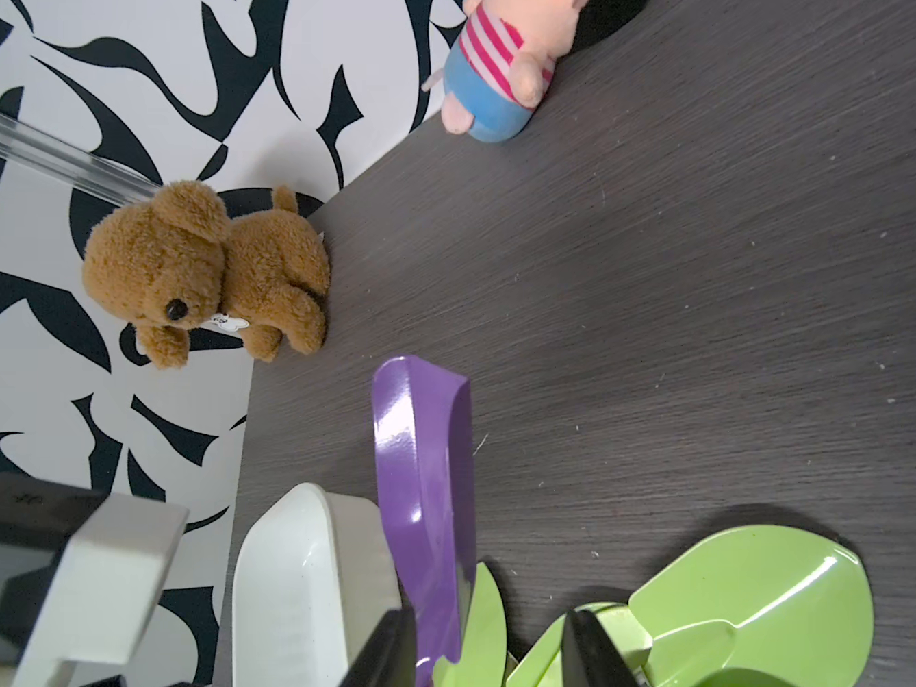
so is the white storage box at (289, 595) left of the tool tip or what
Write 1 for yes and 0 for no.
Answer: 1
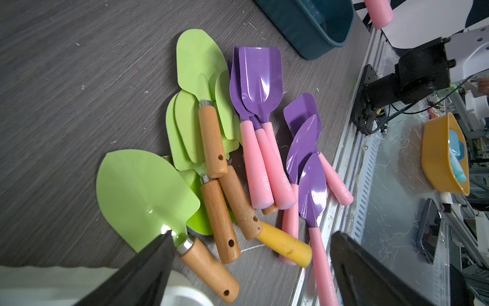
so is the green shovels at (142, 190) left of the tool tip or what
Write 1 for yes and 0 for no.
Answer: 1
